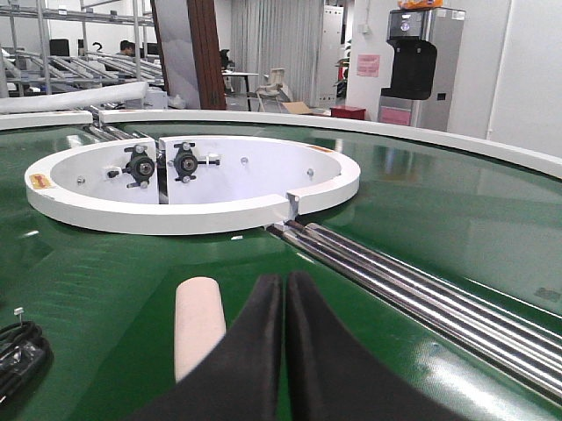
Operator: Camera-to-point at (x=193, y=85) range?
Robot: 7.2 feet.
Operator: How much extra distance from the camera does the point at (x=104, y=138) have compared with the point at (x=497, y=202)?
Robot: 1.4 feet.
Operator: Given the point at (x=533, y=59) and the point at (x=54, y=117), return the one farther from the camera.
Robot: The point at (x=533, y=59).
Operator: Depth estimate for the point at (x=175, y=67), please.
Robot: 7.5 feet.
